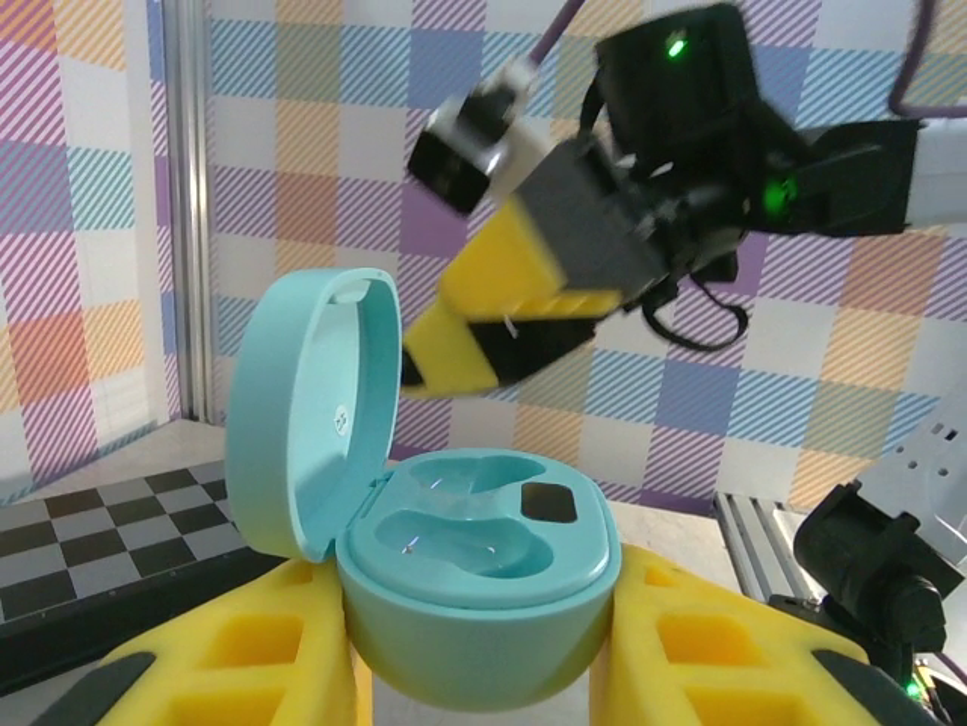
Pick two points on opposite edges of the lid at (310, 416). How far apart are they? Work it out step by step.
Real size ~ 3.7 cm
Endpoints: (295, 556), (327, 269)
Size in pixels = sqrt((327 - 295)**2 + (556 - 269)**2) = 289 px
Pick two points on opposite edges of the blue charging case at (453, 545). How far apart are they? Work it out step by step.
Real size ~ 5.9 cm
Endpoints: (244, 335), (580, 673)
Size in pixels = sqrt((580 - 244)**2 + (673 - 335)**2) = 477 px
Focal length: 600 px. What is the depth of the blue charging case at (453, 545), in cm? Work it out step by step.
Depth = focal length * real size / size in pixels = 600 * 5.9 / 477 = 7.4 cm
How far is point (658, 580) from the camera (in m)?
0.08
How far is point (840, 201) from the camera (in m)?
0.28
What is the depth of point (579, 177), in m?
0.20
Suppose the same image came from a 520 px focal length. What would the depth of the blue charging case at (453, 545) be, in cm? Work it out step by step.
Depth = focal length * real size / size in pixels = 520 * 5.9 / 477 = 6.4 cm
